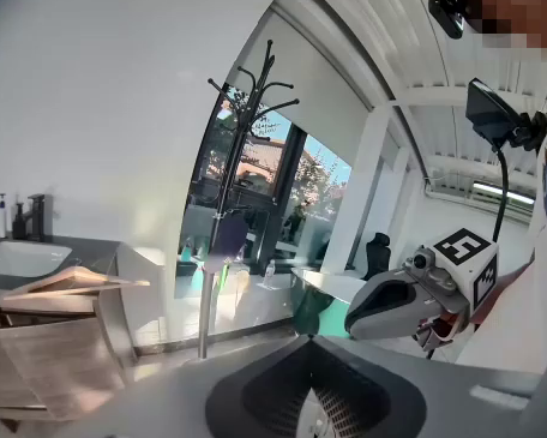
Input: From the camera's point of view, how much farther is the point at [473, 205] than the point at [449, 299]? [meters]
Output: Approx. 2.4 meters.
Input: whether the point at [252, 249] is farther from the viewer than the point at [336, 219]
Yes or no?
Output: No.
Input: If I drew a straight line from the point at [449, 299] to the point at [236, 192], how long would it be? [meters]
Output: Approx. 1.4 meters.
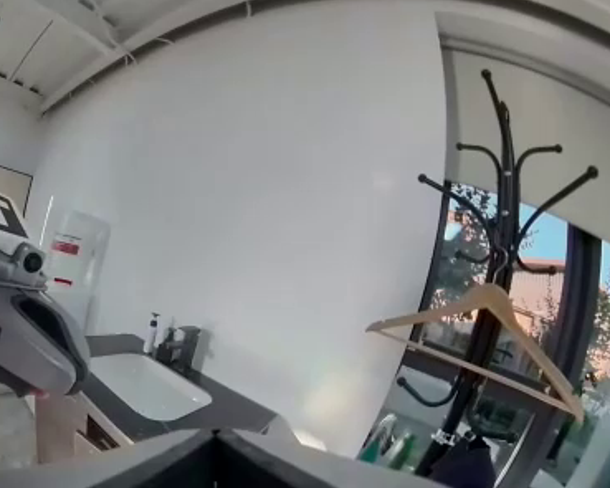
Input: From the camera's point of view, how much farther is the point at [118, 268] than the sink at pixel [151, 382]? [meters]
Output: Approx. 0.4 meters.
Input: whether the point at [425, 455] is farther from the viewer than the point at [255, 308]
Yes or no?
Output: No.
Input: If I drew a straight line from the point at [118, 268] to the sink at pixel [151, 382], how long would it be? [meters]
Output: Approx. 0.7 meters.
